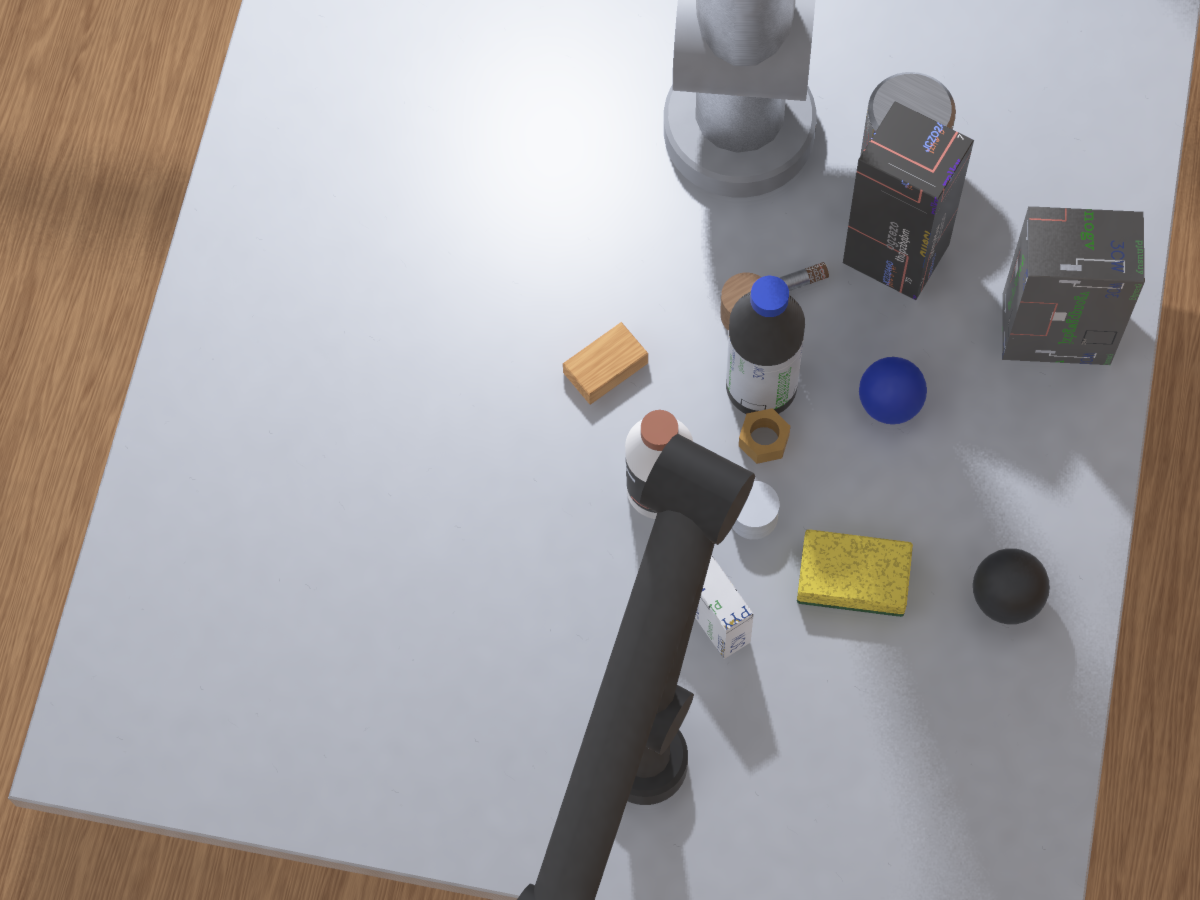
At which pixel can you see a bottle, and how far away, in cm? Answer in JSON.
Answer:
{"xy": [764, 347], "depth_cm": 198.9}

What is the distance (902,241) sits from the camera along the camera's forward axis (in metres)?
2.07

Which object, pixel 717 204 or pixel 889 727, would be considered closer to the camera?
pixel 889 727

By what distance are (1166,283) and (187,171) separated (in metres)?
1.22

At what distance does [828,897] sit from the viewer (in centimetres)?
196.0

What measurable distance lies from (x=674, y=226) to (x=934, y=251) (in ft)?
0.76

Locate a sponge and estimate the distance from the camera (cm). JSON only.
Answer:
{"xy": [855, 573], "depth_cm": 203.2}

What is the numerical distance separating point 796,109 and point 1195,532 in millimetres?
990

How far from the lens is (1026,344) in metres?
2.09

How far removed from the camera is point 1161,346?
3.01m

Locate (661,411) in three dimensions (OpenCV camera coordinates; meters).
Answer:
(0.049, -0.030, 1.970)

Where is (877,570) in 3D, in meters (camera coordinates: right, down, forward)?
(0.226, 0.098, 2.032)

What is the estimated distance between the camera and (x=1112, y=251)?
6.498 feet

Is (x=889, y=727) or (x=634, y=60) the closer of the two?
(x=889, y=727)

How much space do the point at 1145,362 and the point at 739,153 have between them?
0.39 metres

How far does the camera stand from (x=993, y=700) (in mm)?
2016

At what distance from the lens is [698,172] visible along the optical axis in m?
2.17

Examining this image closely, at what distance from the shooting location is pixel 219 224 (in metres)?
2.19

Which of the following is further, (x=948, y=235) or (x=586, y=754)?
(x=948, y=235)
